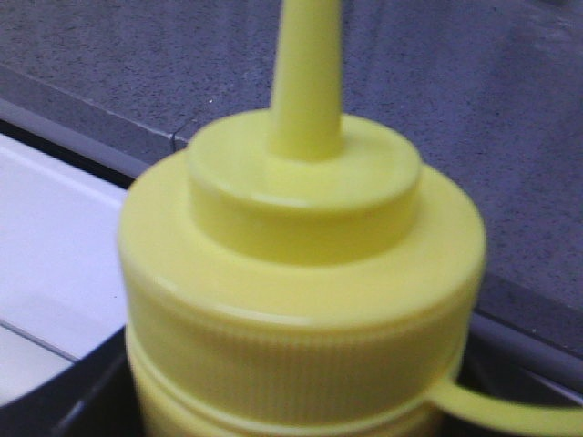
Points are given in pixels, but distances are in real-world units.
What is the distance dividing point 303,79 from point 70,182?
1.376 feet

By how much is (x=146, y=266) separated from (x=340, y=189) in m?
0.029

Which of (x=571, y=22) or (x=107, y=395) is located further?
(x=571, y=22)

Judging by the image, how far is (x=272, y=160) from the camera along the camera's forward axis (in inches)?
2.69

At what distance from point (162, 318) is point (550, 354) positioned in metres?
0.385

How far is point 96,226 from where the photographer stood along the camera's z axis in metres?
0.399

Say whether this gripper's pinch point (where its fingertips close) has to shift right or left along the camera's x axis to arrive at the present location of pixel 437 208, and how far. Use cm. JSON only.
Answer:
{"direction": "right", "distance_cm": 2.2}

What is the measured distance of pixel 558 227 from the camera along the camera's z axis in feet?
1.155

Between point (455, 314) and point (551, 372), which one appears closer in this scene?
point (455, 314)

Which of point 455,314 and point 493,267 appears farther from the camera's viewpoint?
point 493,267

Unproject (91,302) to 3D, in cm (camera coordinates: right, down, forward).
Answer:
(-15.1, 7.3, 34.6)

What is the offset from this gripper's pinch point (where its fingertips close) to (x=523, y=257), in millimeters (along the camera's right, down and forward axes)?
(164, 3, 206)

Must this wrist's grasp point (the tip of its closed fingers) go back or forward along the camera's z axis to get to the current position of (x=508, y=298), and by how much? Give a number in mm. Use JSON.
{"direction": "forward", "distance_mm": 199}

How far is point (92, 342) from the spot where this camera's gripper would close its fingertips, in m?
0.259

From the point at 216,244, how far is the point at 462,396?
0.140ft

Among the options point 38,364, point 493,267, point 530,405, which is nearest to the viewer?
point 530,405

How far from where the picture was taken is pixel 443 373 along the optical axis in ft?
0.225

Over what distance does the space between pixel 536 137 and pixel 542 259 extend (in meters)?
0.167

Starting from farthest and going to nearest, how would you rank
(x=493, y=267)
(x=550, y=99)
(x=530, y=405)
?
(x=550, y=99), (x=493, y=267), (x=530, y=405)

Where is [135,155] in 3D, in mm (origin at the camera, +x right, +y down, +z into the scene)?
(-129, -44, 379)

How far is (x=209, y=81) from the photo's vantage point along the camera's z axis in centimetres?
40.9

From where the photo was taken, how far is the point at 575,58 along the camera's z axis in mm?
590

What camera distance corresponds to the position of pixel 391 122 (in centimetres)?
41.4

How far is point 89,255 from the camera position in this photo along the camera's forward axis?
1.237 feet

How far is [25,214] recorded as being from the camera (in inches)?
15.56

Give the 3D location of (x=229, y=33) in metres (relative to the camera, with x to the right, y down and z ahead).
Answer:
(-0.063, -0.184, 0.476)

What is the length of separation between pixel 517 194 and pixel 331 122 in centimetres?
35.3
